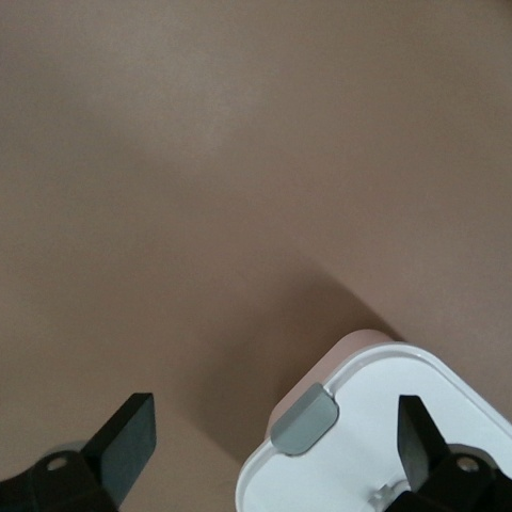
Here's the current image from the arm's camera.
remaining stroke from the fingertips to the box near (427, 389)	18.8 cm
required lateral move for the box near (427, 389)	right
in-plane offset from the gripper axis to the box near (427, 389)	right 11.8 cm, down 6.7 cm
